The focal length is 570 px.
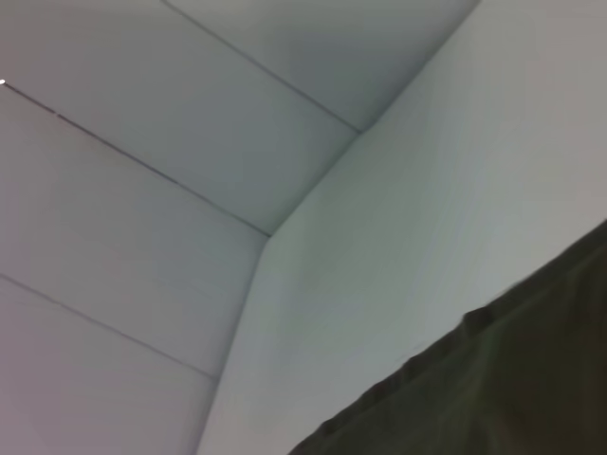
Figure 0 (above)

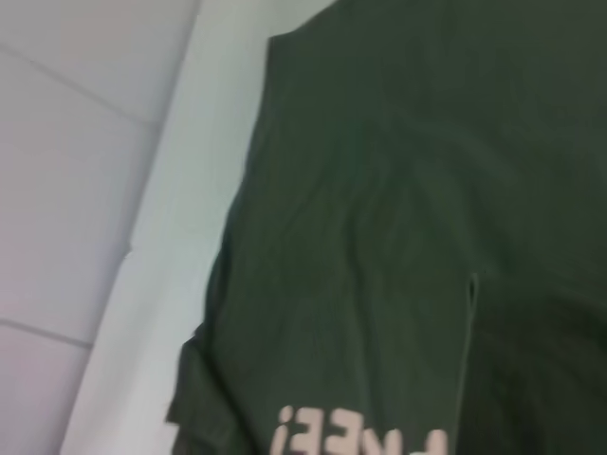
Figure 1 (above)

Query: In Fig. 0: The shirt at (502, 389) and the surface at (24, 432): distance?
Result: 759 millimeters
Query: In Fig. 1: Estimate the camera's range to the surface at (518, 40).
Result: 452 millimeters
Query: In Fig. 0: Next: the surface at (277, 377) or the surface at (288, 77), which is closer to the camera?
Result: the surface at (277, 377)
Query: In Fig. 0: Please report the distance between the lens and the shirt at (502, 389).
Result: 398 millimeters
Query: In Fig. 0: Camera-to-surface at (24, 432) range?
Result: 871 millimeters
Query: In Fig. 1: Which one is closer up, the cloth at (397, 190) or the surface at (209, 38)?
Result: the cloth at (397, 190)
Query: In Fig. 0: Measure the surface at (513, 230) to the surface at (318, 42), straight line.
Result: 593 millimeters
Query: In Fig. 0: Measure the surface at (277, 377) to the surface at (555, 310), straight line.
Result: 492 millimeters
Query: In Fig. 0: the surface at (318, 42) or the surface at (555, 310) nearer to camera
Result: the surface at (555, 310)
